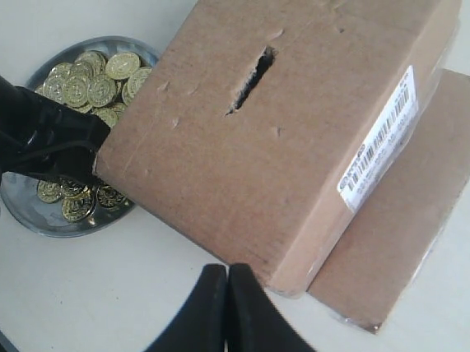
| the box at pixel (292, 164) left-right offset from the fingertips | 3.6 cm right |
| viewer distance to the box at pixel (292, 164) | 20.4 cm |
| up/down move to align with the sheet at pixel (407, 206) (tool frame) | 4.2 cm down |
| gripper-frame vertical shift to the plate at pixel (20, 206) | 8.3 cm down |
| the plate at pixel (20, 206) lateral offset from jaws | 18.7 cm left |
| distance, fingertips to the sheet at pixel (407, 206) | 20.4 cm |
